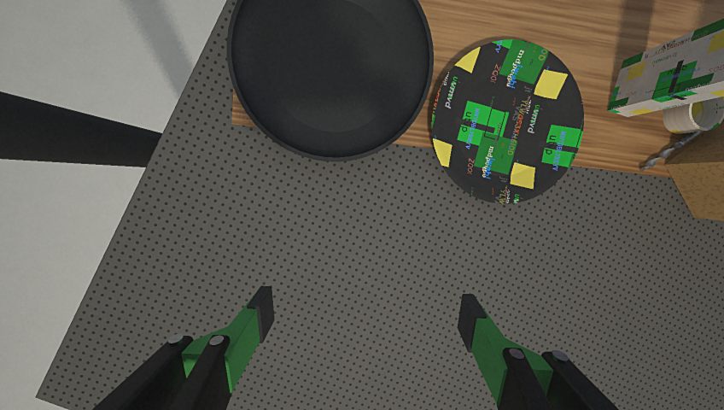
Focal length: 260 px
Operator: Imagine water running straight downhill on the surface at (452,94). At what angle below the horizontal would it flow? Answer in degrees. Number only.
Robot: 20
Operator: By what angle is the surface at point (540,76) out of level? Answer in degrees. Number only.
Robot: 20
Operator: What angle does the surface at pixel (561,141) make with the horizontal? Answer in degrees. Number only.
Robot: 20
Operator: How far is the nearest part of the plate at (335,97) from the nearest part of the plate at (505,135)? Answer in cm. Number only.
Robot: 1.5
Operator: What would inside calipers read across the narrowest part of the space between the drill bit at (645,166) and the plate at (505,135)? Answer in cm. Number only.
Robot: 8.9
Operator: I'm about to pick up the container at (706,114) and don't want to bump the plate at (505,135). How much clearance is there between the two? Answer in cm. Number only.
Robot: 10.8
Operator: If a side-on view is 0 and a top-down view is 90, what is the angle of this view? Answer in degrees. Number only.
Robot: 83
